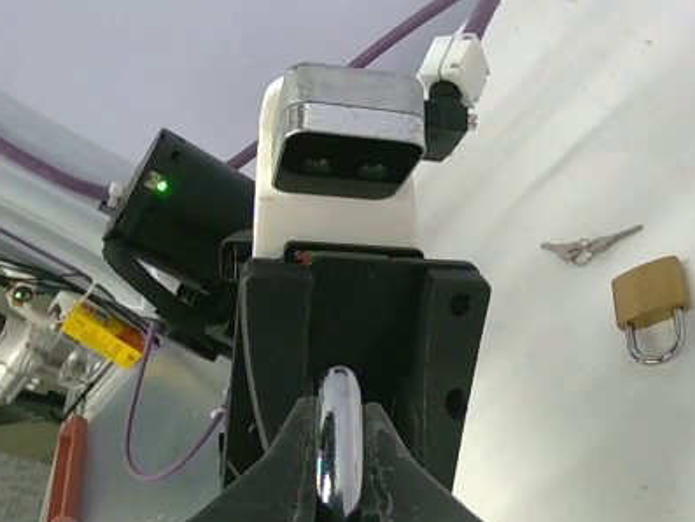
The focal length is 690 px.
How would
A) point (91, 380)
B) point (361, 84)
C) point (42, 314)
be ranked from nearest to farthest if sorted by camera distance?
point (361, 84) < point (91, 380) < point (42, 314)

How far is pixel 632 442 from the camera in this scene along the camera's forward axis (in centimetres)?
33.4

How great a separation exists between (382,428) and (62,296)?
97.6 centimetres

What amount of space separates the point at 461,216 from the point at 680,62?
7.23 inches

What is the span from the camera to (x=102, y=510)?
781mm

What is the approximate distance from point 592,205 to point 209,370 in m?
0.47

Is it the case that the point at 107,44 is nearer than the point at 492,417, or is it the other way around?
the point at 492,417

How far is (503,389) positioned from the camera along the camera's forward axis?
419mm

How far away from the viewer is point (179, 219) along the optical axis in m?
0.29

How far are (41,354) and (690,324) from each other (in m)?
1.35

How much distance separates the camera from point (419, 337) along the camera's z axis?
23.1 centimetres

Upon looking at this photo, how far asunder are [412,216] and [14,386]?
1.45m

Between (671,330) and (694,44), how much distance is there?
0.21m

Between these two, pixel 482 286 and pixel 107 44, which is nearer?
pixel 482 286

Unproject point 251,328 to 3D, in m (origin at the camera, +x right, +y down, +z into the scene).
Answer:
(-0.030, 0.021, 0.215)

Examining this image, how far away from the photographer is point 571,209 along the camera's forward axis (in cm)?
46.0

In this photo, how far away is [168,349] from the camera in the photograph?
2.937 feet

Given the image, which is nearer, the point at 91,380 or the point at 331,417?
the point at 331,417

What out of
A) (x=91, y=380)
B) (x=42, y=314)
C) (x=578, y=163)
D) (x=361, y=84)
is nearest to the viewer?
(x=361, y=84)

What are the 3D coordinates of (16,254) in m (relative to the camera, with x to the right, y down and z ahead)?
(-0.412, -0.007, 0.853)

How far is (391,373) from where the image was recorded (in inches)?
9.49

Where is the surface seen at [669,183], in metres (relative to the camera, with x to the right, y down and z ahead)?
(0.189, -0.045, 0.408)

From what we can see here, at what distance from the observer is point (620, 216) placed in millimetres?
424
